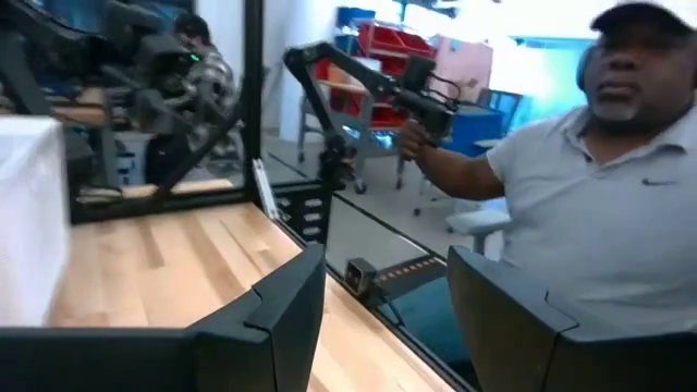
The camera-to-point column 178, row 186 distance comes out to 0.963 meters.
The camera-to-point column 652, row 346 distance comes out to 0.040 meters.
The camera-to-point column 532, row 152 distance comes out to 0.825 meters.
